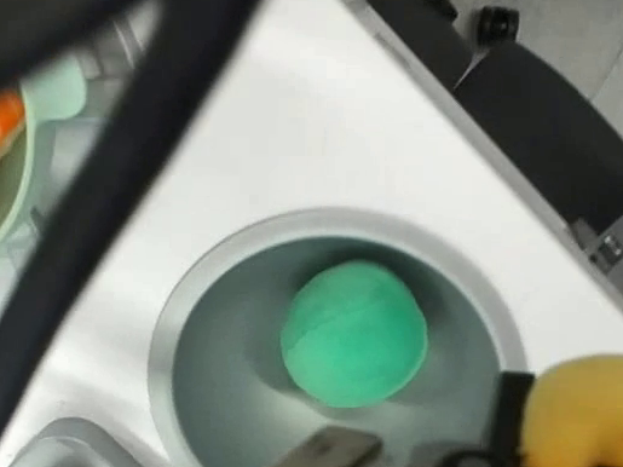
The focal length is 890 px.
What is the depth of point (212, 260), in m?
0.368
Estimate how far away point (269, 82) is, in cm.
34.1
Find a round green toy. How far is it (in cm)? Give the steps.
Location: (357, 332)
Endpoints: (301, 388), (404, 286)
Apparent size = sqrt((404 - 301)^2 + (388 - 286)^2) = 145 px
True size: about 6.5 cm
Depth = focal length * true size / apparent size = 890 * 6.5 / 145 = 39.9 cm
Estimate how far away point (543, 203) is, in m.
0.367
